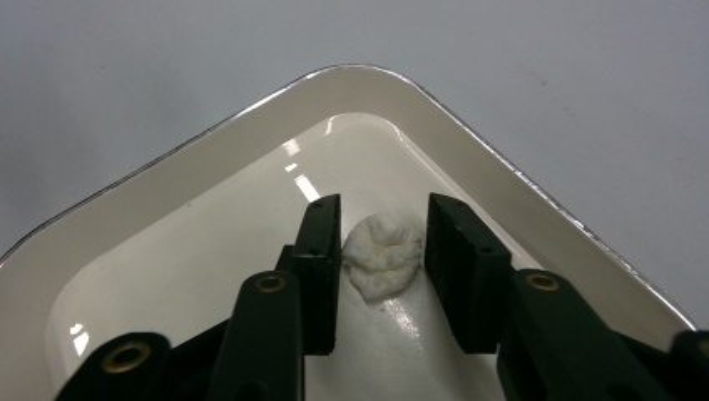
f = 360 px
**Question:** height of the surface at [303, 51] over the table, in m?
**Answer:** 0.000 meters

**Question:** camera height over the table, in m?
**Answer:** 0.111 meters

